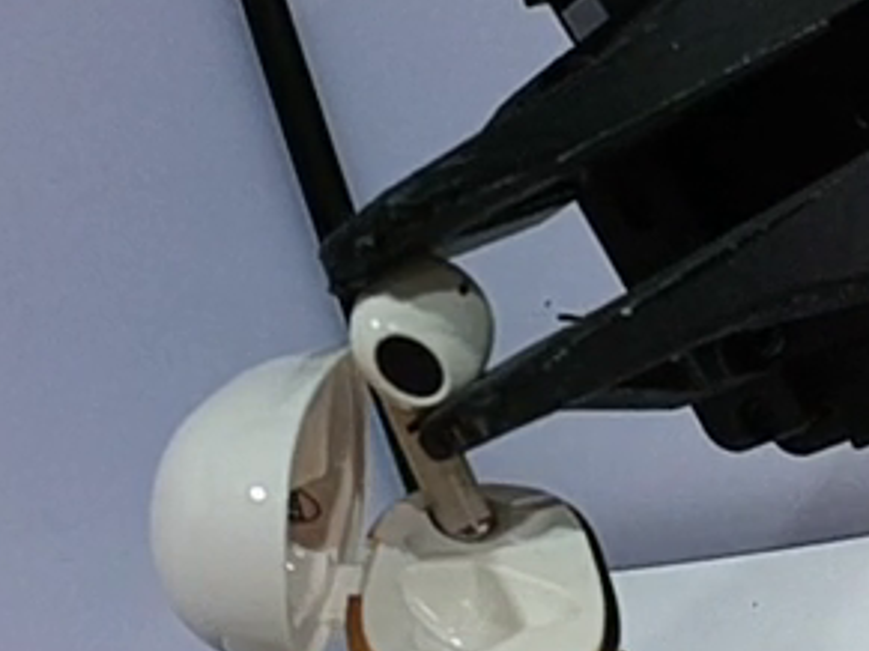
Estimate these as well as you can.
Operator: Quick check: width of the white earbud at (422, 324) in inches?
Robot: 0.6 in
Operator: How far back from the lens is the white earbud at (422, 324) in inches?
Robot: 3.9 in
